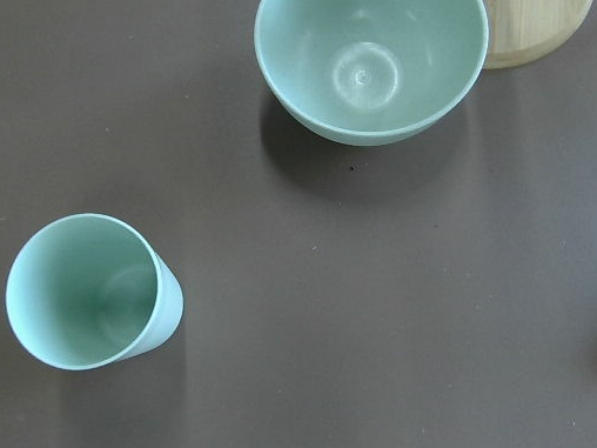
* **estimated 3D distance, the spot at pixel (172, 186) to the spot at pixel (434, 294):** 18.3cm
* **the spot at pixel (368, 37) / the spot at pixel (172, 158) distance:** 15.5cm
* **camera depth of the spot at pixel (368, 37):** 36.7cm
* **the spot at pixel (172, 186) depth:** 36.2cm
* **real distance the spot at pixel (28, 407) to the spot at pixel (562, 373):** 32.3cm
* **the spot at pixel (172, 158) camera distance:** 36.7cm
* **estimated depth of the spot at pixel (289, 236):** 34.9cm
